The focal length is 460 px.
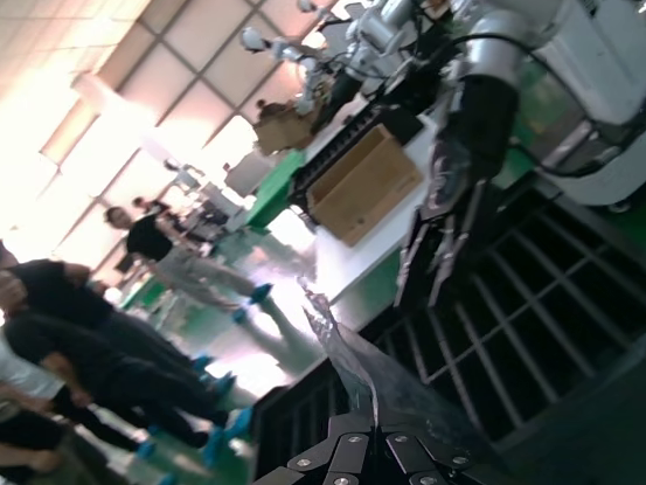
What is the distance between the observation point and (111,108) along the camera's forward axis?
21.135ft

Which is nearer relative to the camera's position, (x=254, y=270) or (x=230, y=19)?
(x=254, y=270)

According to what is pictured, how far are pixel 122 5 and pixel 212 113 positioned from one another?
174.9cm

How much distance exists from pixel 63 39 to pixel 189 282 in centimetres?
378.3

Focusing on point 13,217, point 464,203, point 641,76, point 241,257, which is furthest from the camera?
point 13,217

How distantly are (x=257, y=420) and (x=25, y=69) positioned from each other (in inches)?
239.85

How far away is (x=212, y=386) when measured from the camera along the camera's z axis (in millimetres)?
3330

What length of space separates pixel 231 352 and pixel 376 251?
2844mm

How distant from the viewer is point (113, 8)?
588.9cm

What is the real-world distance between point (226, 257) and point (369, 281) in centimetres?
540.4

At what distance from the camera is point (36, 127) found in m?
6.59

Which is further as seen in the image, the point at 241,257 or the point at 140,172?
the point at 140,172

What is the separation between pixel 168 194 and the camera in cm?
686.0

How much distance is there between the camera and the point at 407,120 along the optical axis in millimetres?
1587

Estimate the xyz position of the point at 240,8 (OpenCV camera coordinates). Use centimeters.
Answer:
(-113.6, -321.1, 626.7)

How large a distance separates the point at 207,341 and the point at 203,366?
1.936ft

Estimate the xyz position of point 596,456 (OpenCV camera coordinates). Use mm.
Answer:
(226, 177, 369)

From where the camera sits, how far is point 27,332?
2227mm

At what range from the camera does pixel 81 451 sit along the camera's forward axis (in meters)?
2.55

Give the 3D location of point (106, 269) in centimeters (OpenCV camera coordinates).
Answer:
(-330.7, 41.1, 711.6)

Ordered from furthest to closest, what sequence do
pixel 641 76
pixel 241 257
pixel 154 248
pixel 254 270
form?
pixel 241 257
pixel 254 270
pixel 154 248
pixel 641 76

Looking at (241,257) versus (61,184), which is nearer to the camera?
(241,257)

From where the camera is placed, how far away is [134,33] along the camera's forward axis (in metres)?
6.43
